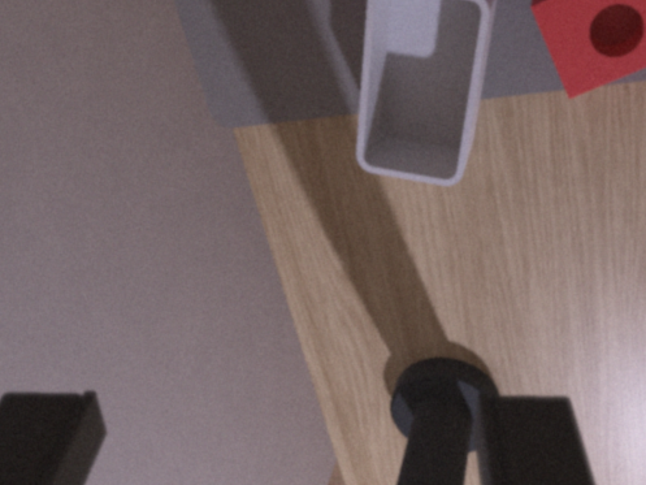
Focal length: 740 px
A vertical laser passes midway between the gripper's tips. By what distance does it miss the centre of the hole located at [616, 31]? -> ~7.4 centimetres
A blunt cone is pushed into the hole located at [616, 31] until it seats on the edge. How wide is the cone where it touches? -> ~2.9 centimetres
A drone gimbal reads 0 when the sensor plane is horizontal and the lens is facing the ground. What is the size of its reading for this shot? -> ~35 degrees
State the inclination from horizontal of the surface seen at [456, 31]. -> ~0 degrees
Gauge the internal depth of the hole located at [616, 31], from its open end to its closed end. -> ~2.6 centimetres
